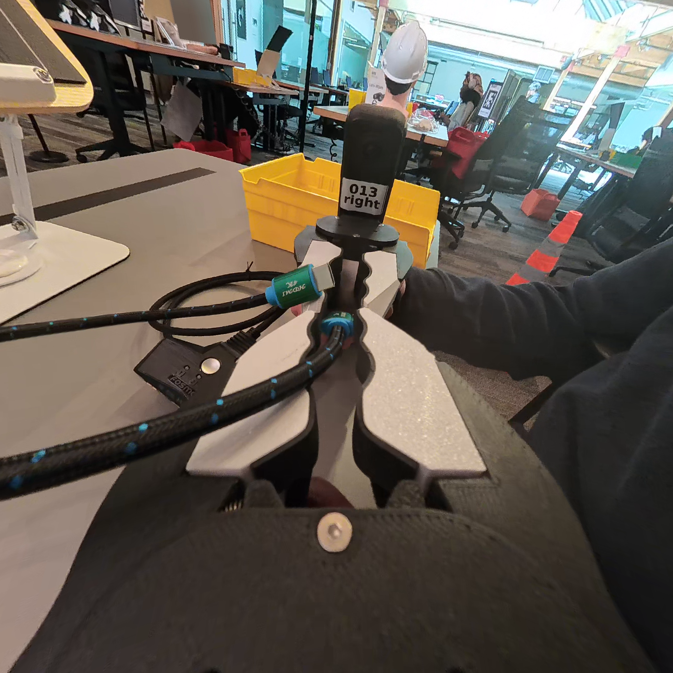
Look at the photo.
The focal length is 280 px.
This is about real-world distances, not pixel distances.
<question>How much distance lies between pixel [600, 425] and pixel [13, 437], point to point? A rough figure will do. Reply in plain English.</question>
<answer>~16 inches</answer>
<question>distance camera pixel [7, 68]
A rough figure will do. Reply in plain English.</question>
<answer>Pixel [7, 68] sits about 9 inches away.</answer>
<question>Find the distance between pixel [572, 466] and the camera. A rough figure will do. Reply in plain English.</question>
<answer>It's roughly 8 inches from the lens.</answer>
